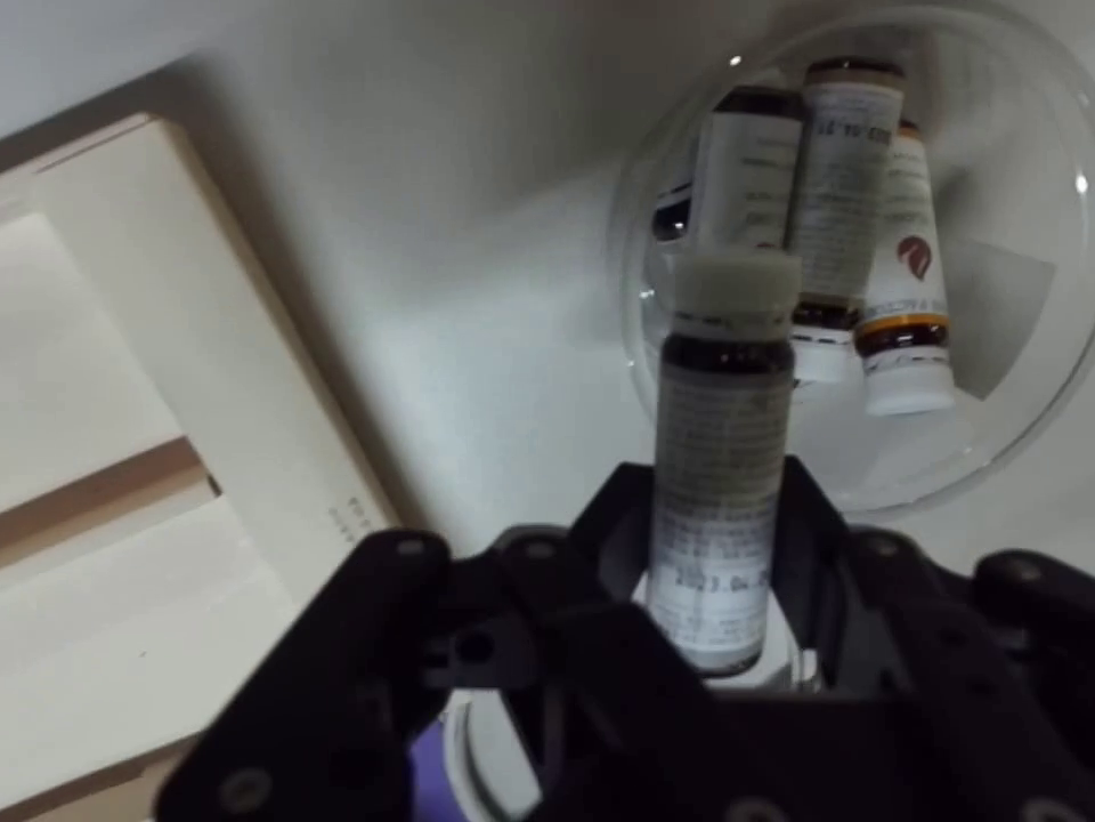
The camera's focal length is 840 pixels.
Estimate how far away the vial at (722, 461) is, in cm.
15.2
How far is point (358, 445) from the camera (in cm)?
25.8
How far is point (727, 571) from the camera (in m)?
0.15
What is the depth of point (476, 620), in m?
0.11
